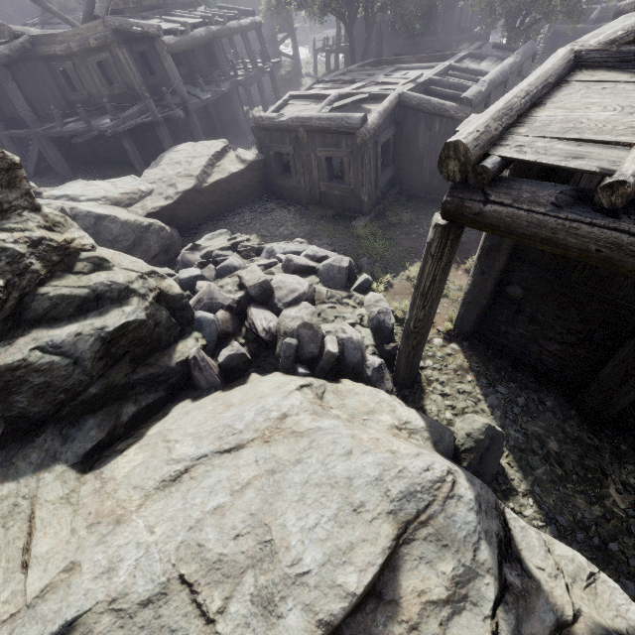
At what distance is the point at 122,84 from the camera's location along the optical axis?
48.2 ft

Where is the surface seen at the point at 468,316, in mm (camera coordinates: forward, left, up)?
(6652, -3170, 31)

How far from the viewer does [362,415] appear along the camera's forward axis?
16.4ft

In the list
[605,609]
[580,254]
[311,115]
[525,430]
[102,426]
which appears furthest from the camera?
[311,115]

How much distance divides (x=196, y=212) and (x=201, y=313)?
251 inches

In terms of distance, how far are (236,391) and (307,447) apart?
202 cm

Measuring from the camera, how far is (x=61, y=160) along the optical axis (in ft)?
52.3

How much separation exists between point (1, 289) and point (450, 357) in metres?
7.51

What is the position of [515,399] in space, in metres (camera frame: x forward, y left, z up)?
(6.02, -3.75, -1.55)

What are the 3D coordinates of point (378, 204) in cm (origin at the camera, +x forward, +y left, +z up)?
(1148, -221, 407)

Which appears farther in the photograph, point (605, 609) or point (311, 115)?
point (311, 115)

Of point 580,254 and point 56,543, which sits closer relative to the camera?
point 580,254

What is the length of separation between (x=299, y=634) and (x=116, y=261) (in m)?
5.93

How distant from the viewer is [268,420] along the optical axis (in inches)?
179

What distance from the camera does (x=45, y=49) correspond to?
1458cm

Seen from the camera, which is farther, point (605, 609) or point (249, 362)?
point (249, 362)

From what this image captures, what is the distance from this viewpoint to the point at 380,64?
53.2 ft

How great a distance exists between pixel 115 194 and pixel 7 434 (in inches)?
315

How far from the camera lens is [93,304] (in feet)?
16.3

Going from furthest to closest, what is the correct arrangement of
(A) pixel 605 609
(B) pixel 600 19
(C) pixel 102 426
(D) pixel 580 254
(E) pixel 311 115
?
1. (B) pixel 600 19
2. (E) pixel 311 115
3. (C) pixel 102 426
4. (A) pixel 605 609
5. (D) pixel 580 254

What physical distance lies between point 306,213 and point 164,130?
740cm

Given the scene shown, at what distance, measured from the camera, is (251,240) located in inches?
428

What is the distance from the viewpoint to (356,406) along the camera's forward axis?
5156mm
